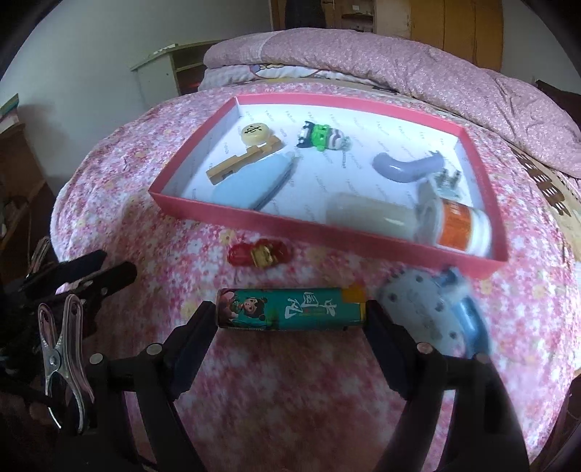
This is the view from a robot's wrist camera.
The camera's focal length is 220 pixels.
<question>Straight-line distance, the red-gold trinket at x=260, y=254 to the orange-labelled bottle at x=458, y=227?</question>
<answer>~123 mm.</answer>
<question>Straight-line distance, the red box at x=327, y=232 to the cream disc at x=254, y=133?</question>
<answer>~143 mm.</answer>
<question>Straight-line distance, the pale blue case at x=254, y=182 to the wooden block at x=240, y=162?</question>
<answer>~36 mm.</answer>
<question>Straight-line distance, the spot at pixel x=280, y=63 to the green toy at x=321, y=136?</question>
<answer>~643 mm.</answer>
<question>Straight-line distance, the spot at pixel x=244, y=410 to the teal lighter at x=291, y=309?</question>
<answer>~73 mm.</answer>
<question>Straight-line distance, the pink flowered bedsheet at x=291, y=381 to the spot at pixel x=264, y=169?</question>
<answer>~155 mm.</answer>
